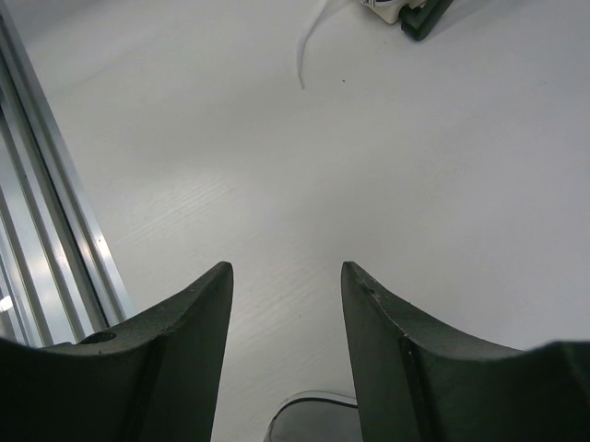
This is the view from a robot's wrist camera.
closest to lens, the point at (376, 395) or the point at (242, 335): the point at (376, 395)
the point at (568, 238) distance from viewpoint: 0.307 m
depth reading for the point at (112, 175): 0.376 m
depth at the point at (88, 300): 0.342 m
